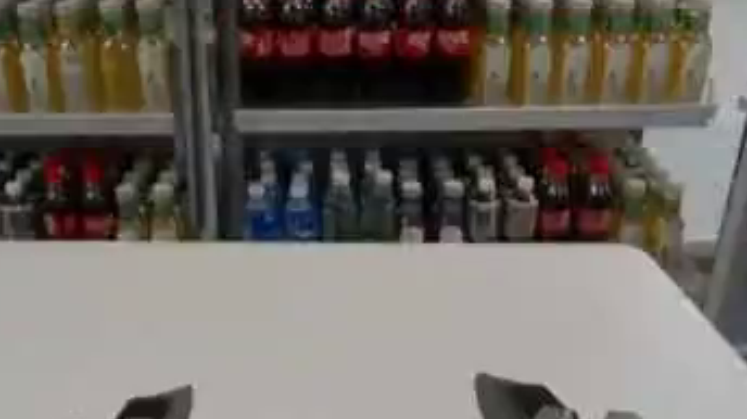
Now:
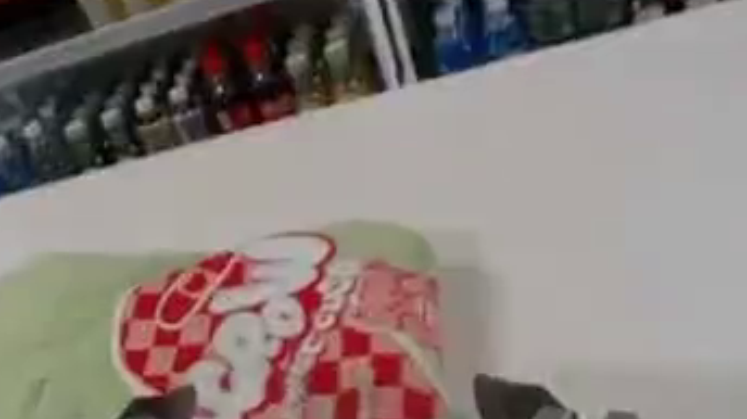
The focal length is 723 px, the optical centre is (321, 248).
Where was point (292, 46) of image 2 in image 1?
[126, 176]
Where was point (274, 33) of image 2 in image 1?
[116, 161]
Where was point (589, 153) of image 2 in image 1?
[221, 317]
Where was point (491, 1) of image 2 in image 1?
[295, 187]
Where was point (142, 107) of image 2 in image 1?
out of view
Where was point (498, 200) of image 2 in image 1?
[151, 333]
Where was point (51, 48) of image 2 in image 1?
out of view
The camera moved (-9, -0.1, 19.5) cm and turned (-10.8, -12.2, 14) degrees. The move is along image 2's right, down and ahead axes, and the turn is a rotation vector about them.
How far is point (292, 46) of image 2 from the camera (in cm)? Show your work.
In image 1: (126, 176)
Lens distortion: small
Without the rotation = (126, 176) rotated by (10.8, 12.2, -14) degrees = (252, 72)
Shift in x = 252 - 292 = -40 px
Pixels from centre = 252 - 321 = -69 px
Depth = (focal length * move right - pixels from centre * move ahead) / shift = (723 * (-9) - (-69) * 19.5) / (-40) = (-6507 - (-1345.5)) / (-40) = -5161.5 / (-40) = 129.0 cm
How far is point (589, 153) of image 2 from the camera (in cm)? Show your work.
In image 1: (221, 317)
Lens distortion: small
Without the rotation = (221, 317) rotated by (10.8, 12.2, -14) degrees = (378, 184)
Shift in x = 378 - 589 = -211 px
Pixels from centre = 378 - 321 = 57 px
Depth = (focal length * move right - pixels from centre * move ahead) / shift = (723 * (-9) - 57 * 19.5) / (-211) = (-6507 - 1111.5) / (-211) = -7618.5 / (-211) = 36.1 cm
